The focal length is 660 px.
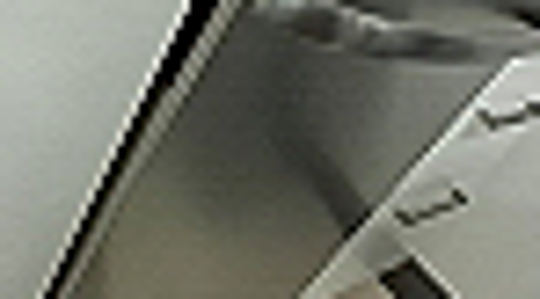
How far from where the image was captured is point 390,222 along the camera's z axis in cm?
126.2

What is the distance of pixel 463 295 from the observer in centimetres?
154.8

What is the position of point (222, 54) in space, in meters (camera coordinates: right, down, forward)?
(-0.036, -0.070, 0.485)

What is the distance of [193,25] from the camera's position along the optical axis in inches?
18.58

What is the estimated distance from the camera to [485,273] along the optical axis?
151.3 cm

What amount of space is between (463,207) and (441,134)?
0.530 meters

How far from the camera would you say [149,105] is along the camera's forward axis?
50.7 cm

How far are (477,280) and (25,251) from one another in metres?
1.190

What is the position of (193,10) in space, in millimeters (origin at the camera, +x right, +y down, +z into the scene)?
(-56, -101, 476)

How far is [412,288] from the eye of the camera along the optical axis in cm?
161.4

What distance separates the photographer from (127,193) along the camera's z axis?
21.91 inches

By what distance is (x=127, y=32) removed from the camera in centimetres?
43.0

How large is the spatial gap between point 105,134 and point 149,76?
0.195 feet

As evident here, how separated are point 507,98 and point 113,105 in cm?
82.7

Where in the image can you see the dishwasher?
[310, 171]
